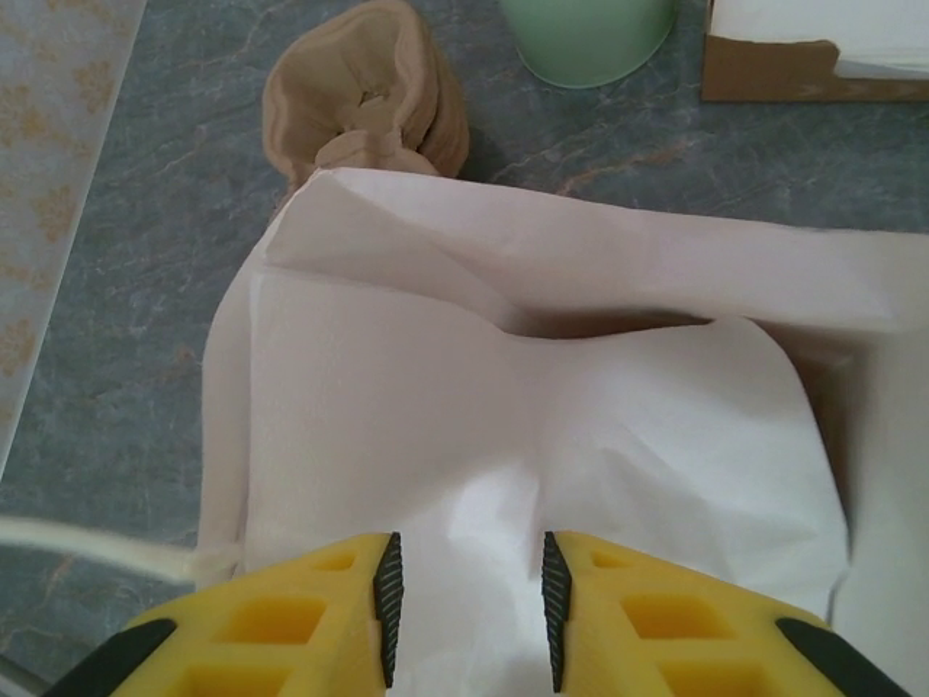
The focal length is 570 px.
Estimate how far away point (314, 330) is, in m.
0.109
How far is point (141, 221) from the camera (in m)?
0.493
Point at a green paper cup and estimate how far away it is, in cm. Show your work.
Pixel: (572, 42)
Endpoints: (517, 44), (661, 44)
Size in pixels = 661 - 517 = 144 px
True size ≈ 8.9 cm
Distance from the camera = focal length * true size / size in pixels = 570 * 8.9 / 144 = 35.2 cm
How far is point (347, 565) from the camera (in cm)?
8.0
